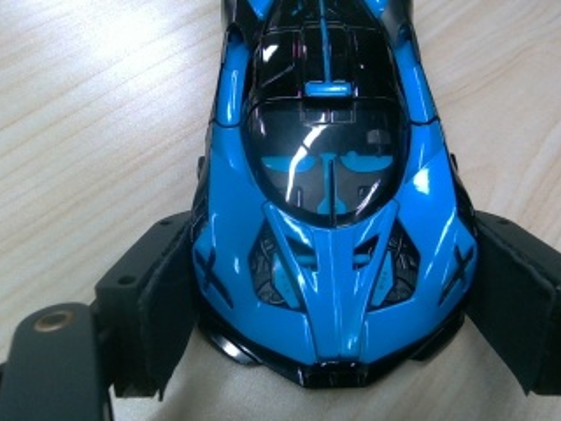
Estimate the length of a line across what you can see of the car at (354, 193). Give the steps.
Real size ~ 5.9 cm
Opposite edges: (197, 193), (465, 193)
Size in pixels = 465 - 197 = 268 px
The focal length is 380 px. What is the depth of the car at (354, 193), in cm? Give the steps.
Depth = focal length * real size / size in pixels = 380 * 5.9 / 268 = 8.4 cm
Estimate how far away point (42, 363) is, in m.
0.052
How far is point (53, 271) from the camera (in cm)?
10.8
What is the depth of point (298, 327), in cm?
7.3
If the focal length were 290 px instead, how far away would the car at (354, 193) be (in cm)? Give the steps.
Depth = focal length * real size / size in pixels = 290 * 5.9 / 268 = 6.4 cm
